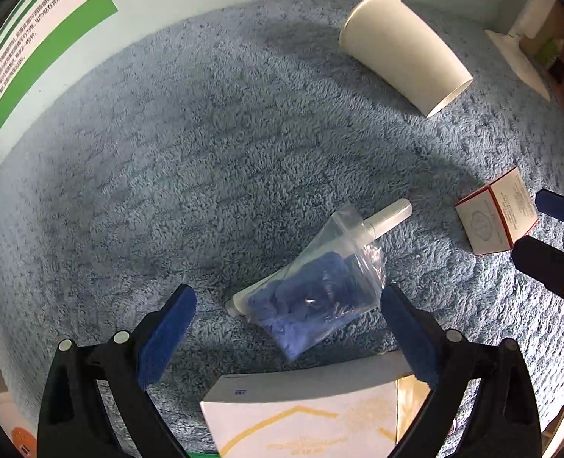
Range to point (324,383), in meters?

Looks like 0.096 meters.

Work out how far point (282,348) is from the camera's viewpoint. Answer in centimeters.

It's roughly 10.0 centimeters from the lens.

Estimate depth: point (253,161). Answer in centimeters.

The depth is 14.3 centimeters.

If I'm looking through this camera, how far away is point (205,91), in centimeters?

Around 16.0 centimeters.

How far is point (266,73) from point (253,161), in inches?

3.3 inches or so.

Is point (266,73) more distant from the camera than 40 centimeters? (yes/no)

No.

